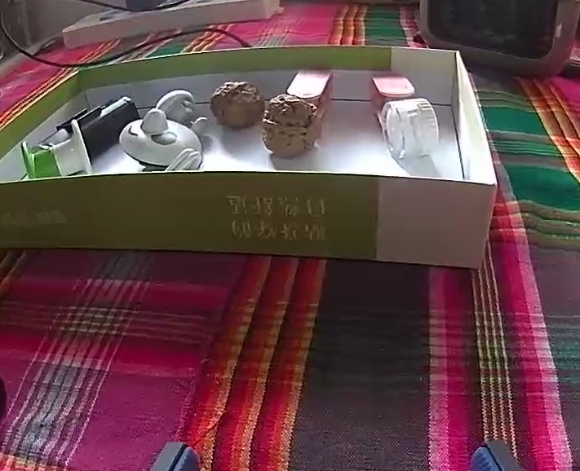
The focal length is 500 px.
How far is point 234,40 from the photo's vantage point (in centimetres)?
43.6

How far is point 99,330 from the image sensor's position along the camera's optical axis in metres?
0.164

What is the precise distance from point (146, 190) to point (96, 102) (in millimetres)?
183

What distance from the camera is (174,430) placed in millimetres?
130

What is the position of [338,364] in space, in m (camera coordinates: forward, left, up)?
(0.143, -0.014, -0.038)

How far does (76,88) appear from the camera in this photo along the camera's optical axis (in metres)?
0.306

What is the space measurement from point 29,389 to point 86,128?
155mm

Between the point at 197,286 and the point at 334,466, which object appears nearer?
the point at 334,466

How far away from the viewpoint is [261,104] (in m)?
0.267

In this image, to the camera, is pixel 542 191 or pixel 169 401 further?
pixel 542 191

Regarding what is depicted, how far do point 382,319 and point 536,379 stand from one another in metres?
0.052

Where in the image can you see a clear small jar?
(410, 125)

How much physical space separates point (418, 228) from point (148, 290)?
9.7 centimetres

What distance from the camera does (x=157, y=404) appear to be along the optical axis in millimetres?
138

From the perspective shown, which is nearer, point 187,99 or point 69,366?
point 69,366

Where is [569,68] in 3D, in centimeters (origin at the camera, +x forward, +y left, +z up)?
(33.4, -21.1, 14.0)

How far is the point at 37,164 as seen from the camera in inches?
8.70

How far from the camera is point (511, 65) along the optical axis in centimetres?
32.6

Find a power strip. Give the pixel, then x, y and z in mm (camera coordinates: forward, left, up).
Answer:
[172,14], at (513, 132, 250)
